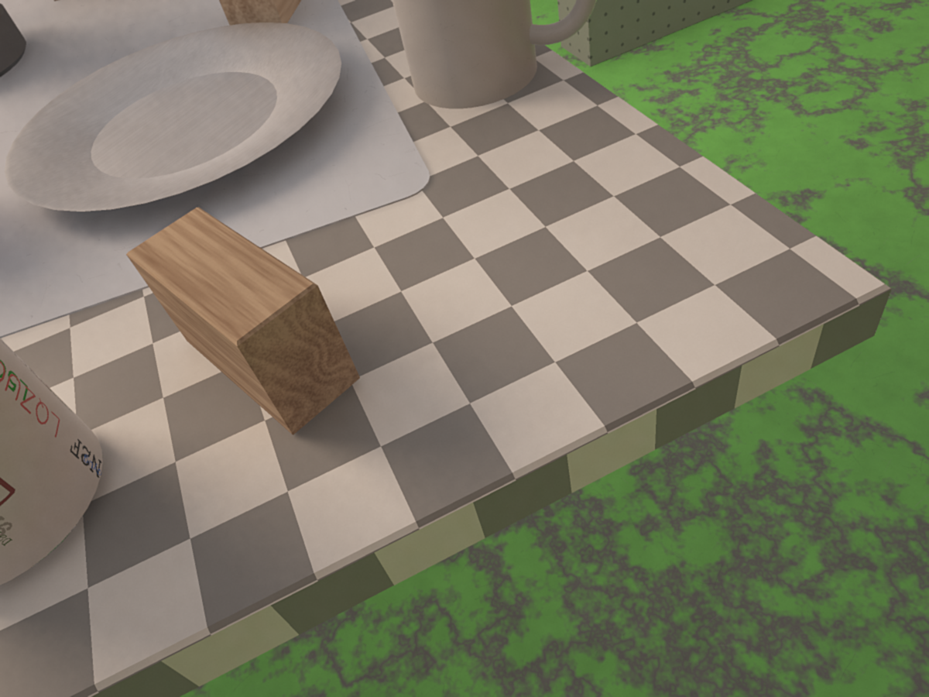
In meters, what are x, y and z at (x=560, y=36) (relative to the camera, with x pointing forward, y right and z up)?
(0.372, 0.051, 0.165)

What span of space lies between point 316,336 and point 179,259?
0.059 m

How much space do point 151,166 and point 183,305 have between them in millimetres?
192

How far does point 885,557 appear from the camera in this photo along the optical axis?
0.825 meters

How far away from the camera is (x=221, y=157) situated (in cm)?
37.5

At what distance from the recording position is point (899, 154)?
4.229ft

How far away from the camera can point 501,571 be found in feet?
2.945

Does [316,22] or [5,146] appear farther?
[316,22]

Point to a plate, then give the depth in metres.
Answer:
(173, 116), 0.428 metres

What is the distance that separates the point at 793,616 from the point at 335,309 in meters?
0.737

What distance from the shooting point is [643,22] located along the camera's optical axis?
167.4cm

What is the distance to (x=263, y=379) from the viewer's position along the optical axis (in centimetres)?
23.0

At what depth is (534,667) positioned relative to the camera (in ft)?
2.670

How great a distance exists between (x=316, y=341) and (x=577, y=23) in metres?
0.235

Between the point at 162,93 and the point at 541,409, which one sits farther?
the point at 162,93

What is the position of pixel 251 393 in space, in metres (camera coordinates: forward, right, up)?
(0.260, -0.079, -0.017)

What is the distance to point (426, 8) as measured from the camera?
0.346 metres

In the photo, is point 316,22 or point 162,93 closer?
point 162,93
